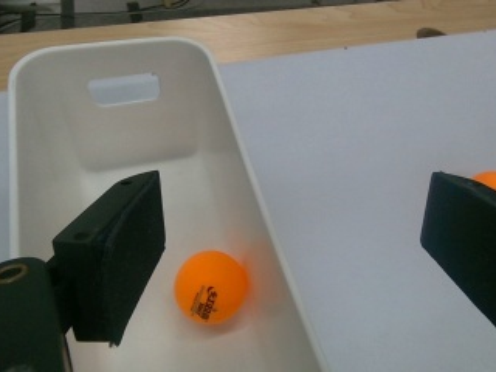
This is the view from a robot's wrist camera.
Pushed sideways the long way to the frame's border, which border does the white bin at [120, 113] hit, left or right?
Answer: Right
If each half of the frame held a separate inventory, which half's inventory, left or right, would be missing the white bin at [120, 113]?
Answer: Right
